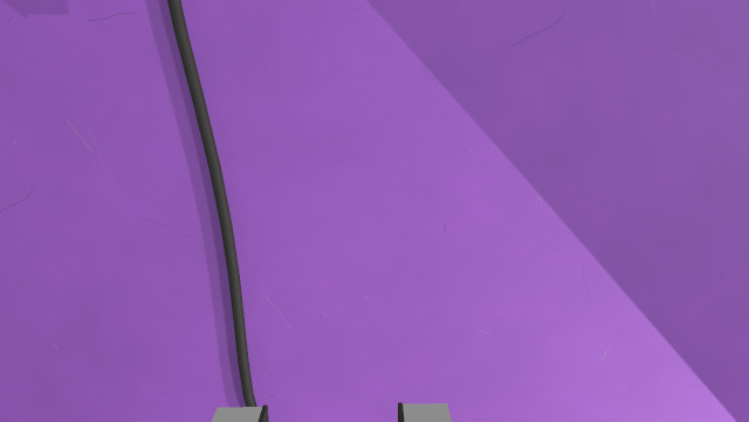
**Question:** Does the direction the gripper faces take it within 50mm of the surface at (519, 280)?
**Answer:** Nope.

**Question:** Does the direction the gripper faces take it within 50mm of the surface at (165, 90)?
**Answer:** Nope.

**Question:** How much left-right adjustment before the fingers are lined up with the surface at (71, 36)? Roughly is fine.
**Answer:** It comes to 10cm to the left.

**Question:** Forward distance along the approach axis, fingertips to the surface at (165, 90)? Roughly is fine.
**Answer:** The surface at (165, 90) is 8cm ahead.

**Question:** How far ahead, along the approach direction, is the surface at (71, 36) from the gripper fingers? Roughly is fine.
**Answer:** Around 8cm to go.

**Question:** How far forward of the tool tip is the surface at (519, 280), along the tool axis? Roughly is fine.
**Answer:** Close to 8cm.

